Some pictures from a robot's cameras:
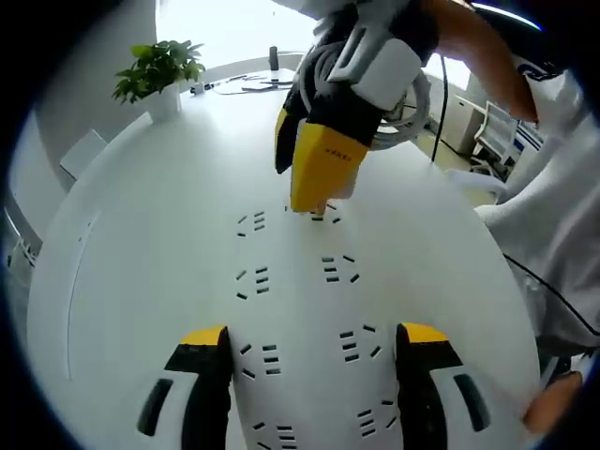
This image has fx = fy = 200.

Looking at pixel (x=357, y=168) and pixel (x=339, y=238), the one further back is pixel (x=339, y=238).
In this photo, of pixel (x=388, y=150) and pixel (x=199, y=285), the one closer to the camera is pixel (x=199, y=285).
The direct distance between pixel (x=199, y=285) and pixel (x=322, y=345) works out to 110 millimetres.
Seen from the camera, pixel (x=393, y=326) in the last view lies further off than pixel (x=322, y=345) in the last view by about 31 millimetres.
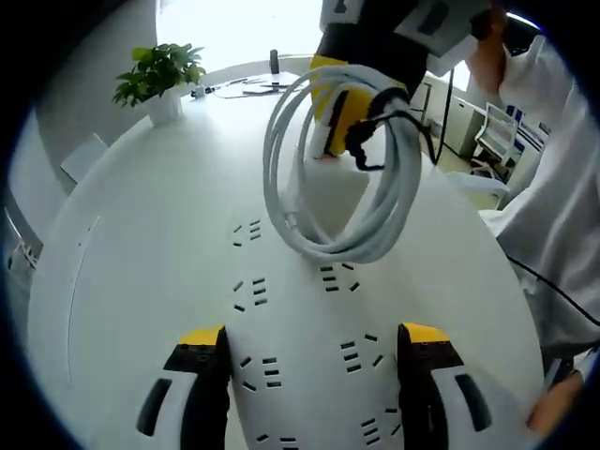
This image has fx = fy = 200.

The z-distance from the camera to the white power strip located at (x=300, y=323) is 94 millimetres.
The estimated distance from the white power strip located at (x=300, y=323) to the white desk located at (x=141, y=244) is 204 millimetres.
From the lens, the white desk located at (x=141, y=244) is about 166 millimetres away.
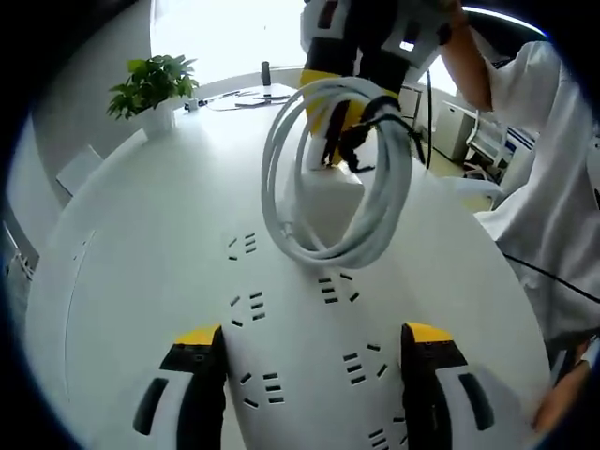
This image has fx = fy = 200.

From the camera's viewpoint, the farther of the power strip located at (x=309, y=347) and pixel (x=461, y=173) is pixel (x=461, y=173).
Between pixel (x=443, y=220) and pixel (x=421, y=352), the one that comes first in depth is pixel (x=421, y=352).
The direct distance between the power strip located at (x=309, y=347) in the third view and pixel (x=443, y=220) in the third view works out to 196 millimetres.
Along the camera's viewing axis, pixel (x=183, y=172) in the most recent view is 271 millimetres out.
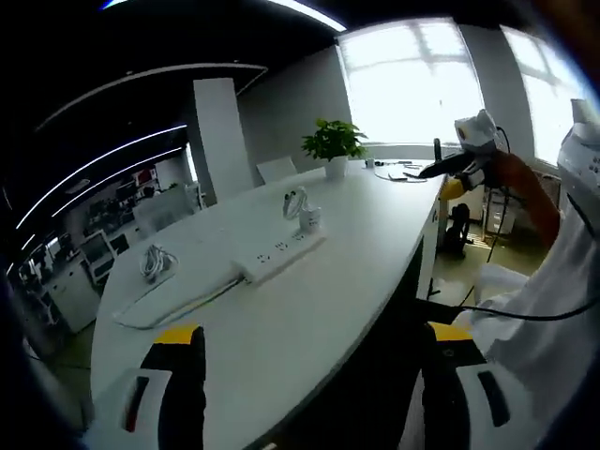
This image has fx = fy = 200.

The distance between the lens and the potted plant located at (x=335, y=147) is 991 millimetres.
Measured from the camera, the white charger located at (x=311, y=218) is 419 millimetres away.
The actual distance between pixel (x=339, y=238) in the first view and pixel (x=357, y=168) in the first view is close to 57 millimetres.
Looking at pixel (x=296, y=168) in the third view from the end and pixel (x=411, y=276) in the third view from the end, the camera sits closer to pixel (x=296, y=168) in the third view from the end.
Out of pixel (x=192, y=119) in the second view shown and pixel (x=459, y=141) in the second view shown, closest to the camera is pixel (x=192, y=119) in the second view shown.
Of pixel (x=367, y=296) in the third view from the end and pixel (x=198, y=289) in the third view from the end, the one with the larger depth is pixel (x=198, y=289) in the third view from the end.
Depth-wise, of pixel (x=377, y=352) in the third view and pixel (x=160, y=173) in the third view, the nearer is pixel (x=377, y=352) in the third view.
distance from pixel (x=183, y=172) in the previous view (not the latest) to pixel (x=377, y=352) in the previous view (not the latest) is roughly 350 millimetres
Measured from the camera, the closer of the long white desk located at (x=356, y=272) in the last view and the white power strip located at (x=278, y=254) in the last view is the long white desk.
